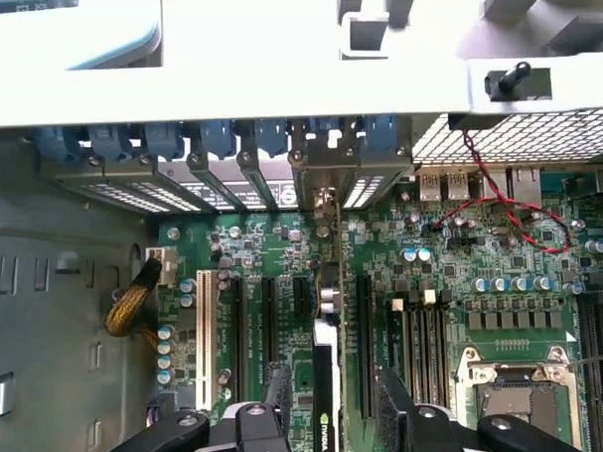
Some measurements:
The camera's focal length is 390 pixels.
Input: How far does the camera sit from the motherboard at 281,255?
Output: 0.26 m.
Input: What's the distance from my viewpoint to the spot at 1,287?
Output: 0.14 m.
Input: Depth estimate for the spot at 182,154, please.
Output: 0.15 m.
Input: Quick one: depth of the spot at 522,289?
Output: 0.25 m.
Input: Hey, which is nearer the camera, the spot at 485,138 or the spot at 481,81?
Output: The spot at 481,81.
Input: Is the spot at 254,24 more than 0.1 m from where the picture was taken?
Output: Yes.
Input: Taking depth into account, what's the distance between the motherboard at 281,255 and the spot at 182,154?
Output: 0.12 m.
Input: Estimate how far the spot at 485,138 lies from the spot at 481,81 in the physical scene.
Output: 0.08 m.
